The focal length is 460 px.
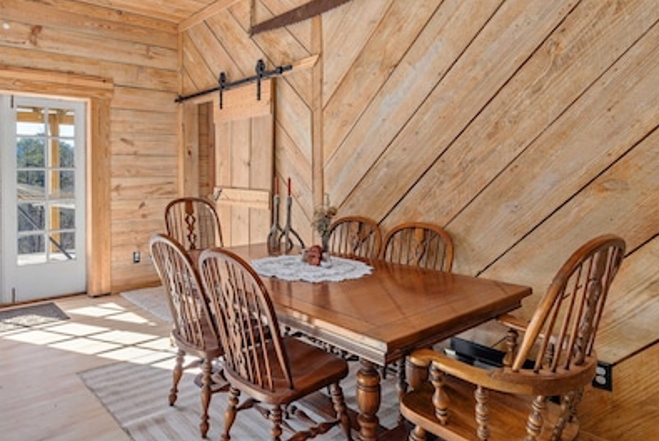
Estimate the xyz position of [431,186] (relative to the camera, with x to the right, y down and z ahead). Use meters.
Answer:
(0.54, -0.20, 2.66)

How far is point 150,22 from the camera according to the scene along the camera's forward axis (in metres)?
4.23

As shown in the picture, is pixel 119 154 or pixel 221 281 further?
pixel 119 154

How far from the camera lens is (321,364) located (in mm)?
1962

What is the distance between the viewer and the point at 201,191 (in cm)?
485

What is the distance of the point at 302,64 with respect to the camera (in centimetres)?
321

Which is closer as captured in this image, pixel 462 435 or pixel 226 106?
pixel 462 435

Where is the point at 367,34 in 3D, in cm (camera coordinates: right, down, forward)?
(22, -117, 282)

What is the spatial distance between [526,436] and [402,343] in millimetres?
419

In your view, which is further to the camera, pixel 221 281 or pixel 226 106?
pixel 226 106

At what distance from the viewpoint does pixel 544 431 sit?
1.60 metres

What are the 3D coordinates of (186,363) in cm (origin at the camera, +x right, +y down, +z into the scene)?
(-93, 90, 289)

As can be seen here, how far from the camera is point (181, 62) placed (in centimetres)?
451

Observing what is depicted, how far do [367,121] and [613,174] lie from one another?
4.24ft

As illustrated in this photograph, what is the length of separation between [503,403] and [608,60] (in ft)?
4.76

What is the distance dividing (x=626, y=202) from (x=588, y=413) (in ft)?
3.09

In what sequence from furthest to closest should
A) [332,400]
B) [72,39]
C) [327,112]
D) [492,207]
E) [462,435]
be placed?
1. [72,39]
2. [327,112]
3. [492,207]
4. [332,400]
5. [462,435]

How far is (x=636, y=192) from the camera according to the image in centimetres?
208

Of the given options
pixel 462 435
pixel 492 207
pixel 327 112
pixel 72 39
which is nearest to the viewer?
pixel 462 435

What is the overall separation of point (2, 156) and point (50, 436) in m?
2.69

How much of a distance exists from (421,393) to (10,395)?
2162mm

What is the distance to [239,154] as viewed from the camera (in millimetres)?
3848

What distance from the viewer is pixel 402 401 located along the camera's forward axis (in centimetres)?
173
